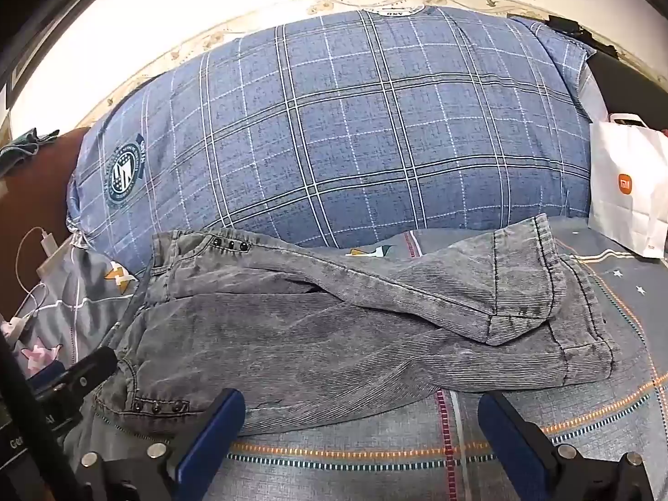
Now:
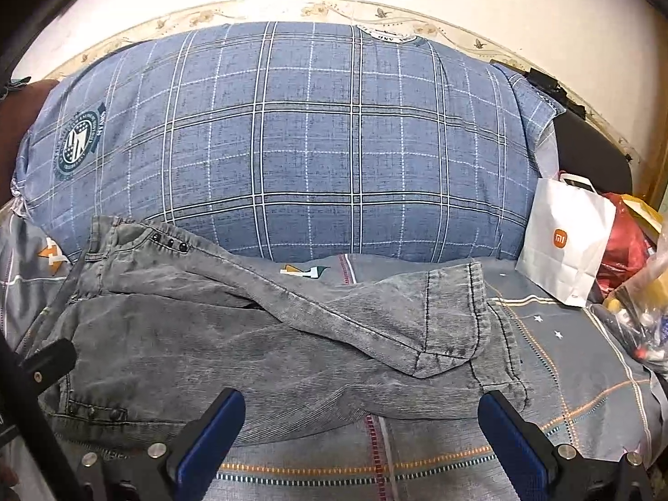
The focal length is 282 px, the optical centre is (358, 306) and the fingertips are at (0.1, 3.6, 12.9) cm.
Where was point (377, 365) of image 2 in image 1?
[446, 335]
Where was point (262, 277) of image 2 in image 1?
[321, 260]
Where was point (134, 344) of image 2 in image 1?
[200, 341]
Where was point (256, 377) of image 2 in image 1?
[318, 358]
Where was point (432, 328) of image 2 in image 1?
[502, 287]
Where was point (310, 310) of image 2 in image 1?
[371, 284]
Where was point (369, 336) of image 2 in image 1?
[434, 303]
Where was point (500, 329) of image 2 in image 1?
[577, 284]
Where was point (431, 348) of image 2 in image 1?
[503, 309]
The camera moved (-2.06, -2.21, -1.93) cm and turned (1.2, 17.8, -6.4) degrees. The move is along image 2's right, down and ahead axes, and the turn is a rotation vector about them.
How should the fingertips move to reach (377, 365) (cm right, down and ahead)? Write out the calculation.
Match in image 1: (446, 335)
Lens distortion: too large to triangulate
Estimated depth ≈ 26.6 cm
Right of the camera = (x − centre x) × depth ÷ focal length = (377 − 358) × 26.6 ÷ 282 = 1.8 cm
Down from the camera = (y − centre y) × depth ÷ focal length = (365 − 306) × 26.6 ÷ 282 = 5.6 cm
From the fingertips = (right, down, depth) − fingertips = (1.8, 5.6, 26.6) − (0.1, 3.6, 12.9) = (1.7, 2.0, 13.7) cm
Between the fingers? no
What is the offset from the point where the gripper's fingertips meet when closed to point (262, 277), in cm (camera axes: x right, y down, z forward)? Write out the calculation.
Match in image 1: (321, 260)
Lens distortion: too large to triangulate
Estimated depth ≈ 29.9 cm
Right of the camera ≈ -10.6 cm
Down from the camera ≈ -3.2 cm
From the fingertips = (right, down, depth) − fingertips = (-10.6, -3.2, 29.9) − (0.1, 3.6, 12.9) = (-10.7, -6.8, 17.0) cm
Between the fingers? no
